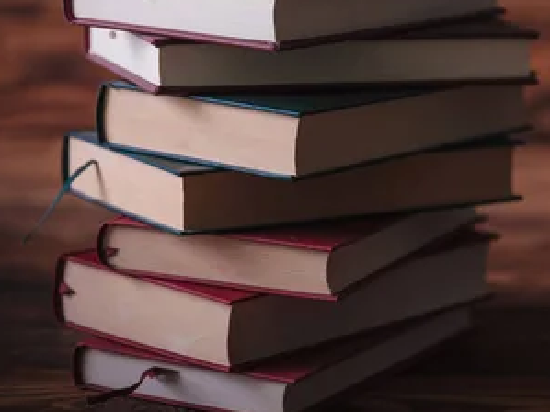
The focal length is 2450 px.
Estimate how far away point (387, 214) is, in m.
1.090
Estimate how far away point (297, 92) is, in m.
1.051
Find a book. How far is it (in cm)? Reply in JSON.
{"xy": [282, 197], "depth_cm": 105.6}
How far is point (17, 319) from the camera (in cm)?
118.4
